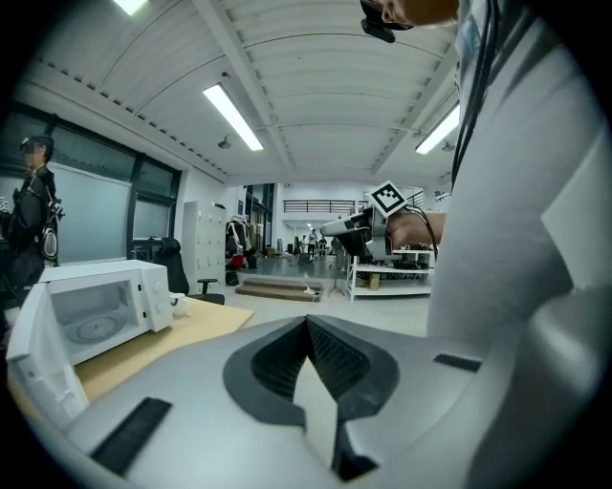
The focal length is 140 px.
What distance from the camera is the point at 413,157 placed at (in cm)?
251.5

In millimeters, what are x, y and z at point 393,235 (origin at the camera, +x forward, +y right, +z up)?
(267, 175, 21)

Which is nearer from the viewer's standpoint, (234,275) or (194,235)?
(194,235)

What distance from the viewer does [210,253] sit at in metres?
2.76

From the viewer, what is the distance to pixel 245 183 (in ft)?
12.00

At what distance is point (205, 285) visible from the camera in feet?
5.15

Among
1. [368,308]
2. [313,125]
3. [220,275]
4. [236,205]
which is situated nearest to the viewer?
[313,125]

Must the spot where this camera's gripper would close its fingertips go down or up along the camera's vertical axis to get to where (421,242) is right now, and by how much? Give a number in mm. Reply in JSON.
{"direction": "up", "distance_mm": 61}

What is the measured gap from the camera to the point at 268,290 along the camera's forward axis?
9.691ft

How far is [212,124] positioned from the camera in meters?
1.68

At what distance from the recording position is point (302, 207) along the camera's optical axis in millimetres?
5119

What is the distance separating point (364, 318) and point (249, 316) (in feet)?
7.08

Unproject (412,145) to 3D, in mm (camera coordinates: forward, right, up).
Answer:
(2134, 2078, 1991)

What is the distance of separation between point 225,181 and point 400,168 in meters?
4.80

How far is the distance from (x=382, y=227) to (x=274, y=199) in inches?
205.54

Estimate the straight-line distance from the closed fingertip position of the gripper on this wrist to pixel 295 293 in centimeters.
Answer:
294.1

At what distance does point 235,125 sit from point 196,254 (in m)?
2.31

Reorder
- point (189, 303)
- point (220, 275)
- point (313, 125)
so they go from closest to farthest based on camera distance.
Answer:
1. point (189, 303)
2. point (313, 125)
3. point (220, 275)

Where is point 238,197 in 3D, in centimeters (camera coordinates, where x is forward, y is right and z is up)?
(437.6, -227.7, 161.8)

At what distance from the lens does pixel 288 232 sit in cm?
545.1

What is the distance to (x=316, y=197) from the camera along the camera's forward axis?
510.6cm

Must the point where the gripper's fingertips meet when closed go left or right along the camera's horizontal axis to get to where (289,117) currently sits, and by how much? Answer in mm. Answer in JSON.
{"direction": "left", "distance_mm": 290}

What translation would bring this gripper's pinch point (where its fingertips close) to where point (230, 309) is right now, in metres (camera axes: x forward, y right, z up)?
(0.573, -0.417, -0.290)

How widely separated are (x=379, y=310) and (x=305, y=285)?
1615mm

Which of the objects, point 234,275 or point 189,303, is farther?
point 234,275

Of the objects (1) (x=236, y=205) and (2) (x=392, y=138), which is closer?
(2) (x=392, y=138)

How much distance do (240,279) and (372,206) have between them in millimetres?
3880
